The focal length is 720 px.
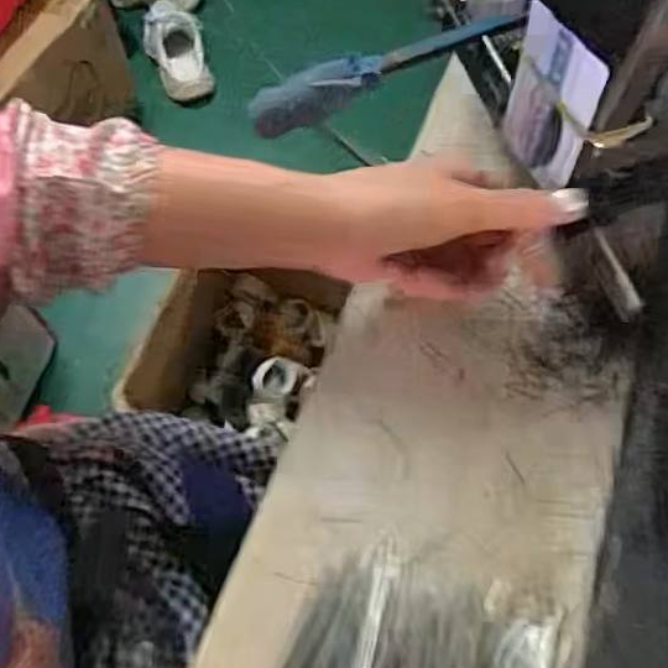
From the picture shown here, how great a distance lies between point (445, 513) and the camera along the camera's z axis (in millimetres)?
383

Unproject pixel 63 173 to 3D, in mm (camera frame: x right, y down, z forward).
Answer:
(-127, -76, 328)

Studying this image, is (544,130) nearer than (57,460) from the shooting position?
Yes

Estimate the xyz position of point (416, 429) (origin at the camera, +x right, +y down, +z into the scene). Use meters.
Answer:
(0.043, 0.047, 0.398)

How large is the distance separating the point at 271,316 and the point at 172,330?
0.147m

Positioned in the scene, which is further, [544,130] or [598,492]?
[598,492]

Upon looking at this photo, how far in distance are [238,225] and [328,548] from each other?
0.163 m

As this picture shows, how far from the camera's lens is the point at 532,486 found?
0.389 metres

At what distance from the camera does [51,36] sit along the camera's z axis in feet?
3.424

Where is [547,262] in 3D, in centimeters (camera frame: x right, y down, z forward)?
(12.5, -4.4, 42.2)

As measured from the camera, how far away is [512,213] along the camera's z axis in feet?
1.091

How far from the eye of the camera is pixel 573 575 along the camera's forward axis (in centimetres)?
37.2

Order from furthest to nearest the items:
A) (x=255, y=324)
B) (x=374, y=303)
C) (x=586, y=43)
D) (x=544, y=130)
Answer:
(x=255, y=324) → (x=374, y=303) → (x=544, y=130) → (x=586, y=43)

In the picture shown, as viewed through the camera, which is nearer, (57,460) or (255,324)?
(57,460)

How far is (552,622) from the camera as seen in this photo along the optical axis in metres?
0.364

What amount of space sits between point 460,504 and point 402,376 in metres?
0.070

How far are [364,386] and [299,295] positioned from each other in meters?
0.661

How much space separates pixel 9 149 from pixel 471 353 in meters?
0.265

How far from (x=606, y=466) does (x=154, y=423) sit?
0.915 feet

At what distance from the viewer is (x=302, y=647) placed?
366mm

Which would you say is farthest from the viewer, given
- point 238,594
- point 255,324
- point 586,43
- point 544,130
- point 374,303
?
point 255,324

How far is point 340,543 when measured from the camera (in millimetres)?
379

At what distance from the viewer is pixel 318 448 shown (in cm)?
39.2
